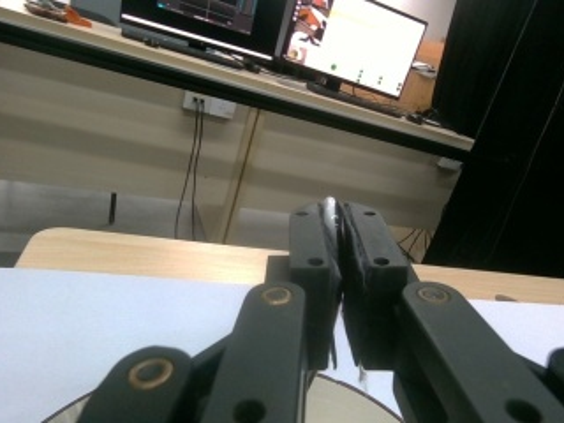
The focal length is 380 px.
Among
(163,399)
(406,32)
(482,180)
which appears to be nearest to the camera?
(163,399)

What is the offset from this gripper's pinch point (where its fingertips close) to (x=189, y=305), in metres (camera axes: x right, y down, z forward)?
(-0.081, 0.061, 0.168)

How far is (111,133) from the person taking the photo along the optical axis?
46.03 inches

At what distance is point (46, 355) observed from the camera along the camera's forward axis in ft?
0.70

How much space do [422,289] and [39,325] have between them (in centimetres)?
23.7

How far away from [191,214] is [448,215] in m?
0.93

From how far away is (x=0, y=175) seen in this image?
114.0 centimetres

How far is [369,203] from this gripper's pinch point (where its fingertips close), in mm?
1551

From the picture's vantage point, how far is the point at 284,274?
0.278ft

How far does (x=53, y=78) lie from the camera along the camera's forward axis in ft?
3.47

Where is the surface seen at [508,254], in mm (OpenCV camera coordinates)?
(861, 164, 1414)

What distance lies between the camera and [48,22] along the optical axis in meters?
0.91

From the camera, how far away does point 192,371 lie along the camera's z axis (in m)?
0.06

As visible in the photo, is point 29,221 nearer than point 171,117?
No

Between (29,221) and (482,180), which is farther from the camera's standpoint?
(29,221)

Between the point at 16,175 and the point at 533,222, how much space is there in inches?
67.58

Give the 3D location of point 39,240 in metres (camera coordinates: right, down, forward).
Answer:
(-0.210, 0.025, 0.338)

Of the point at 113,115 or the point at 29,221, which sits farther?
the point at 29,221

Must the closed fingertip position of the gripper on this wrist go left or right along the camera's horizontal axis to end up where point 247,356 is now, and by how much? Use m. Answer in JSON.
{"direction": "left", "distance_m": 0.019}

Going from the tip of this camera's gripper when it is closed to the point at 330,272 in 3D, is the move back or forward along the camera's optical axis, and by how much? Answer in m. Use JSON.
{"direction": "back", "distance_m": 0.033}

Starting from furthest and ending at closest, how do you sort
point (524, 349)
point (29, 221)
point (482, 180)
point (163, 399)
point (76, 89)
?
1. point (29, 221)
2. point (482, 180)
3. point (76, 89)
4. point (524, 349)
5. point (163, 399)

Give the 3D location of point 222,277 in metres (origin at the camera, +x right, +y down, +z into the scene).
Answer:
(-0.055, 0.062, 0.363)

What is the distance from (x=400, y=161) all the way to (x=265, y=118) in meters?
0.61

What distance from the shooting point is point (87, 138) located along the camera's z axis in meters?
1.16

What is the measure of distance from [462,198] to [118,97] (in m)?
1.17

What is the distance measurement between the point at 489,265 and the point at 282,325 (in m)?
1.60

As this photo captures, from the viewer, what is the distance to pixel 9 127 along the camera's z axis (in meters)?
1.08
